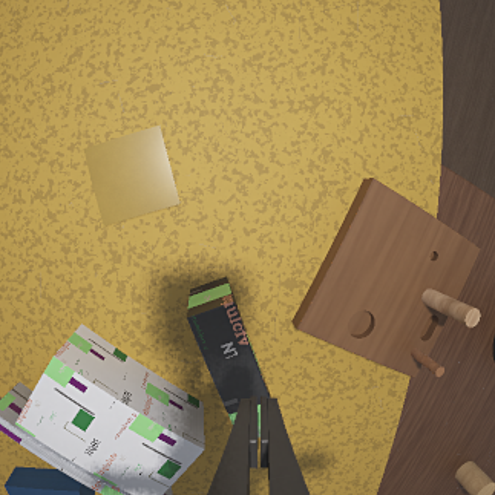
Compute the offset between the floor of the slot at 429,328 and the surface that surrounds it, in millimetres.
9
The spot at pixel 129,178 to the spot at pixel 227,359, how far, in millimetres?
149
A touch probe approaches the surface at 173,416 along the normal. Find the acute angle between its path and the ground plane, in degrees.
0
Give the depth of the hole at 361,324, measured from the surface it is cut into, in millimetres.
8
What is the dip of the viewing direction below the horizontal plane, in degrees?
80
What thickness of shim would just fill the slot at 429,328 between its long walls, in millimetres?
13
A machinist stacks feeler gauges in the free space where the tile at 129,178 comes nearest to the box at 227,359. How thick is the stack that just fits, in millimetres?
64
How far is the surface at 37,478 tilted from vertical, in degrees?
0
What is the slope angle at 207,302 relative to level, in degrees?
89
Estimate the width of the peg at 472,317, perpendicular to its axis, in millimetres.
14
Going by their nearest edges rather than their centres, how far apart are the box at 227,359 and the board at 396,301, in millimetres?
37
